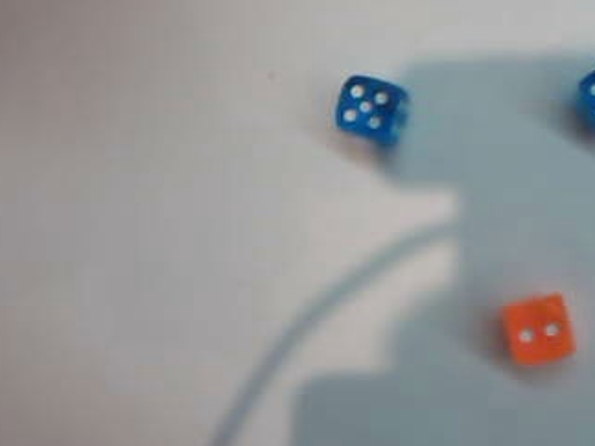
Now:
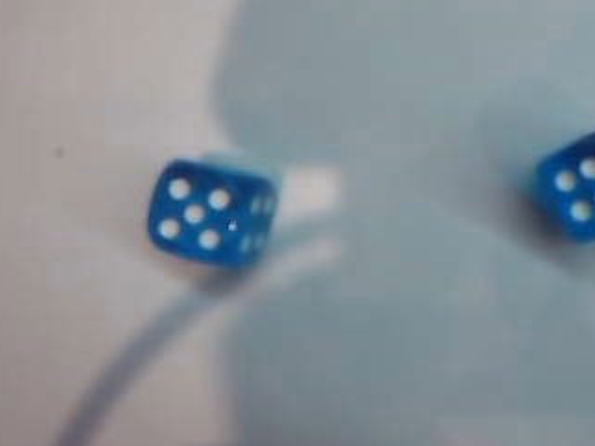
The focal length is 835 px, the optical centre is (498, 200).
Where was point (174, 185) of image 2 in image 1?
[353, 89]
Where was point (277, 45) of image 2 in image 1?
[413, 8]
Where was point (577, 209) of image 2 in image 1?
out of view
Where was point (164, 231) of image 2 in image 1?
[347, 116]
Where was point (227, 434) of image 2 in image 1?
[375, 259]
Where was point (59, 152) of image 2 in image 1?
[273, 75]
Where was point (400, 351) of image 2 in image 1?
[488, 206]
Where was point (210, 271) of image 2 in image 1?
[370, 146]
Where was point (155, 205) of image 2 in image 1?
[342, 100]
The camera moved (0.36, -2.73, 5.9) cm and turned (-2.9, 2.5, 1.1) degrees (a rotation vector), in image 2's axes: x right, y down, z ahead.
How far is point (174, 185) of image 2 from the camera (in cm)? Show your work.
Same point in image 1: (353, 89)
Lens distortion: small
With the camera's turn undone = (353, 89) rotated by (2.9, -2.5, -1.1) degrees = (311, 48)
Disparity in x = 311 - 174 = 137 px
Pixels from centre = 311 - 498 = -187 px
Depth = (focal length * move right - pixels from centre * move ahead) / disparity = (835 * 0.36 - (-187) * 5.9) / 137 = (300.6 - (-1103.3)) / 137 = 1403.9 / 137 = 10.2 cm
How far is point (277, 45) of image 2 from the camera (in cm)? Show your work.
Same point in image 1: (413, 8)
Lens distortion: small
With the camera's turn undone = (413, 8) rotated by (2.9, -2.5, -1.1) degrees = (370, -36)
Disparity in x = 370 - 277 = 93 px
Pixels from centre = 370 - 498 = -128 px
Depth = (focal length * move right - pixels from centre * move ahead) / disparity = (835 * 0.36 - (-128) * 5.9) / 93 = (300.6 - (-755.2)) / 93 = 1055.8 / 93 = 11.4 cm
